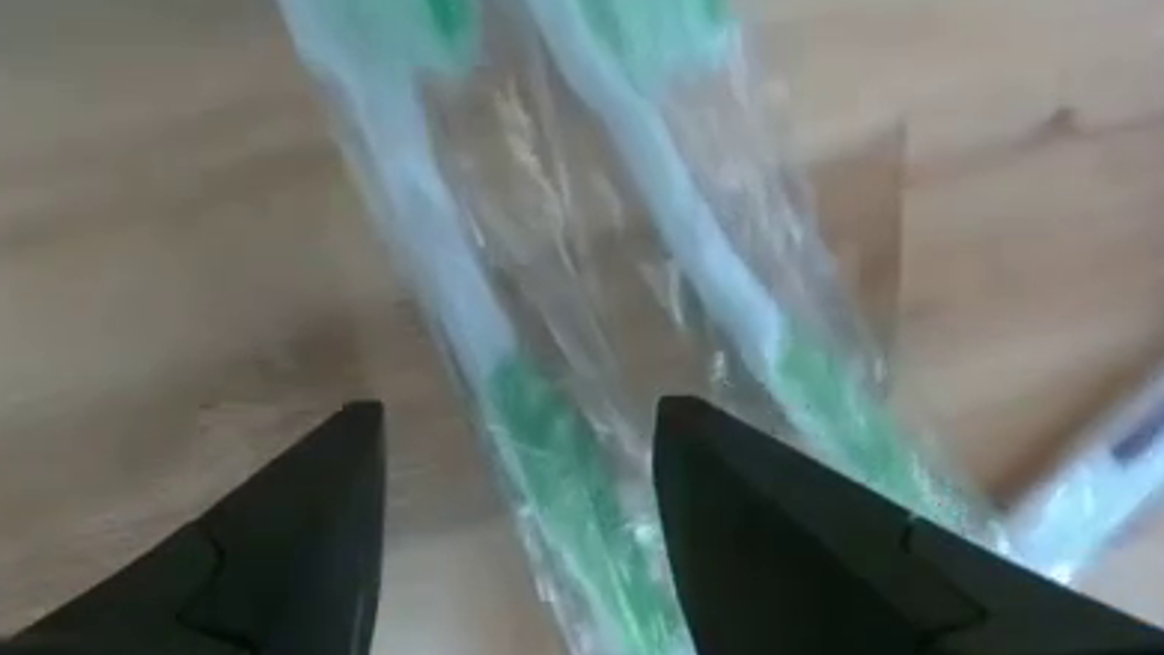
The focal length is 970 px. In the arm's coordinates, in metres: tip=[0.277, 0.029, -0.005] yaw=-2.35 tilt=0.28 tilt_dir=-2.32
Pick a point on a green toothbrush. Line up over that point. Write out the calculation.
Green toothbrush: at (430, 239)
Where the gripper would land: (505, 396)
Error right in the picture ≈ -0.010 m
Error up in the picture ≈ 0.021 m
Picture right, in the arm's axes = (cos(yaw), sin(yaw)) = (cos(-2.35), sin(-2.35)) = (-0.703, -0.711)
Picture up, in the arm's axes = (-sin(yaw), cos(yaw)) = (0.711, -0.703)
Move = error right × picture right + error up × picture up = -0.010 × (-0.703, -0.711) + 0.021 × (0.711, -0.703) = (0.022, -0.008) m
Goal = tip + move = (0.277, 0.029) + (0.022, -0.008) = (0.299, 0.021) m
Distance to move = √(0.022² + (-0.008)²) = 0.023 m
Lined up to begin with (within 0.02 m)? 0.023 ≥ 0.02, so no
